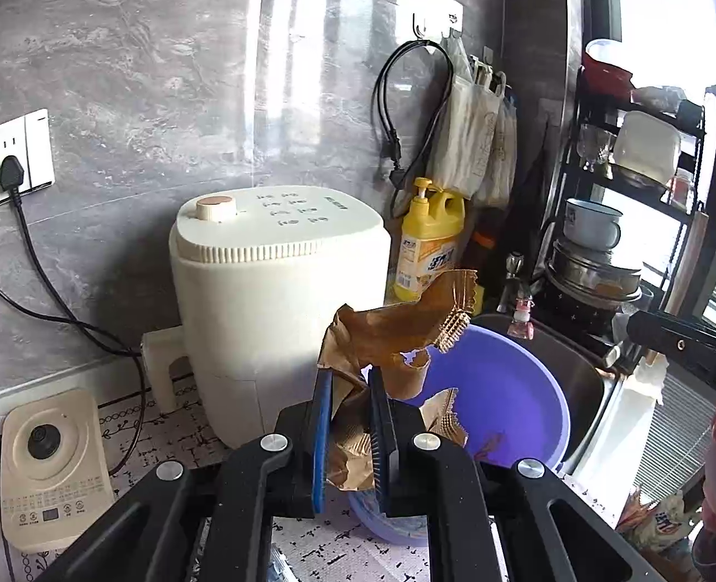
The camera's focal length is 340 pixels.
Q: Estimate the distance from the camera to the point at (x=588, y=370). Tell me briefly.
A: The depth is 21.1in.
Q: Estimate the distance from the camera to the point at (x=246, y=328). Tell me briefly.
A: 10.1in or so.
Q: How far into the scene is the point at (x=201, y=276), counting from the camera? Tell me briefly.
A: Somewhere near 9.1in.
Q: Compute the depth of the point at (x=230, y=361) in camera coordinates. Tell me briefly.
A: Around 10.6in.
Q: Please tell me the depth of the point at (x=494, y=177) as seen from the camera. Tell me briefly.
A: I'd estimate 25.2in.
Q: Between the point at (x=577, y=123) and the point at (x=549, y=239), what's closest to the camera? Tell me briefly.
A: The nearer one is the point at (x=577, y=123).
